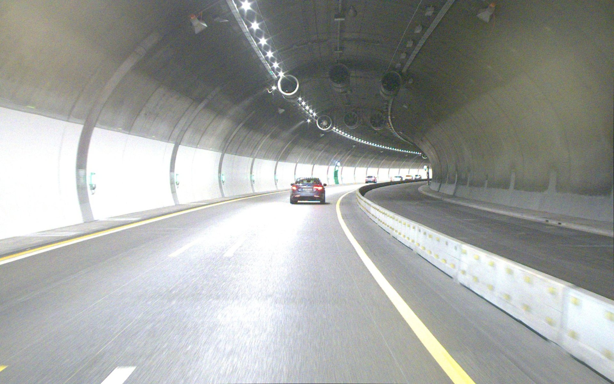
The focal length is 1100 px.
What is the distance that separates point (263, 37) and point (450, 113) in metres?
30.3

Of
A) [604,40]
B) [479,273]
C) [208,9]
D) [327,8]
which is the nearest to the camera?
[479,273]

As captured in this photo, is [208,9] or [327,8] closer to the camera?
[208,9]

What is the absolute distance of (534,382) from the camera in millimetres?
8040

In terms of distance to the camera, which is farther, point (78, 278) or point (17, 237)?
point (17, 237)

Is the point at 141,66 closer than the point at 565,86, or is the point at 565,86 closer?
the point at 141,66

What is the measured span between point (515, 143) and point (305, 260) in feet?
123

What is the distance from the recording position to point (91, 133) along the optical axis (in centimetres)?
3363

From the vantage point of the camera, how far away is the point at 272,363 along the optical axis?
8879 mm

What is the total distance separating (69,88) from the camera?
28832mm

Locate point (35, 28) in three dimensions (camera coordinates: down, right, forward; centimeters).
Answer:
(-337, -574, 2333)

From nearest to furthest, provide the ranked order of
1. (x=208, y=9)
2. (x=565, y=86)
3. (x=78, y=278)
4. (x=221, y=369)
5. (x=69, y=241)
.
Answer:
(x=221, y=369), (x=78, y=278), (x=69, y=241), (x=208, y=9), (x=565, y=86)

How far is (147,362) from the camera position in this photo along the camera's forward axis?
8.84 meters

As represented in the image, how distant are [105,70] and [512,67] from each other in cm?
1882

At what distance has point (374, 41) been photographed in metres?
54.8

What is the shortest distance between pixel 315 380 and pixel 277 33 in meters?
40.3

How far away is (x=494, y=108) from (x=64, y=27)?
3386cm

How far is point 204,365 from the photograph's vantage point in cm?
867

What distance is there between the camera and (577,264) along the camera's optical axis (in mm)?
19168

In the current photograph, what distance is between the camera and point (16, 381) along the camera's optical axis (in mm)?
8056

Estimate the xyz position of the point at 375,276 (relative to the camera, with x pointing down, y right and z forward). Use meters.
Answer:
(1.30, 1.05, 16.31)

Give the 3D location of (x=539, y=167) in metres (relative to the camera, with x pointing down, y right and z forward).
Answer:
(-0.91, 10.59, 49.45)

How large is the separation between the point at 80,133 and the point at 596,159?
709 inches
